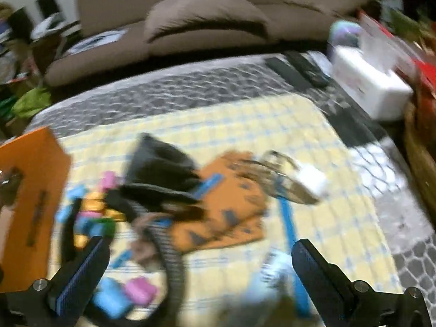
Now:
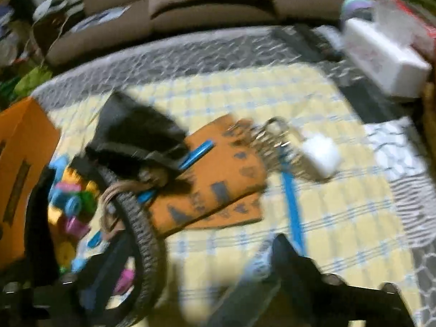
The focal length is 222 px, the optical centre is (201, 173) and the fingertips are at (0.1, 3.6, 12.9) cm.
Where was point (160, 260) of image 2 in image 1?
[182, 275]
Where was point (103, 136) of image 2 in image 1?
[134, 175]
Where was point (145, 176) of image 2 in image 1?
[168, 207]
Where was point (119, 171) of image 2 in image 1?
[143, 201]
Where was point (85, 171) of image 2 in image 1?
[115, 203]
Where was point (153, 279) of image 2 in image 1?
[179, 291]
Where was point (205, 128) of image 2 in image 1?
[214, 163]
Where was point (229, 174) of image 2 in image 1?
[236, 202]
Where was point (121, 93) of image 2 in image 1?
[145, 136]
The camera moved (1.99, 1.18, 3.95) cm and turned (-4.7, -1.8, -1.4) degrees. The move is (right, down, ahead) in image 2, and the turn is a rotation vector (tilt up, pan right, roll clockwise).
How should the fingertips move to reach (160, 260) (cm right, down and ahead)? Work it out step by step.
Match in image 1: (182, 275)
Lens distortion: small
Without the rotation = (182, 275) rotated by (4.7, 1.8, 1.4) degrees = (187, 253)
Disparity in x = 187 - 160 = 27 px
Pixels from centre = 187 - 201 = -14 px
Depth = (focal length * move right - pixels from centre * move ahead) / disparity = (222 * 1.99 - (-14) * 3.95) / 27 = (441.78 - (-55.3)) / 27 = 497.08 / 27 = 18.4 cm
Right of the camera: about -3.6 cm
Down from the camera: about 7.7 cm
Offset = (right, down, depth) - fingertips = (-3.6, 7.7, 18.4) - (0.1, 3.6, 12.9) = (-3.7, 4.1, 5.5) cm
Between the fingers? no
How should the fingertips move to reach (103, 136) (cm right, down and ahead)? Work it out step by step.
Match in image 1: (134, 175)
Lens distortion: too large to triangulate
Depth: about 15.4 cm
Right of the camera: about -7.4 cm
Down from the camera: about -2.9 cm
Offset = (right, down, depth) - fingertips = (-7.4, -2.9, 15.4) - (0.1, 3.6, 12.9) = (-7.5, -6.5, 2.5) cm
Between the fingers? no
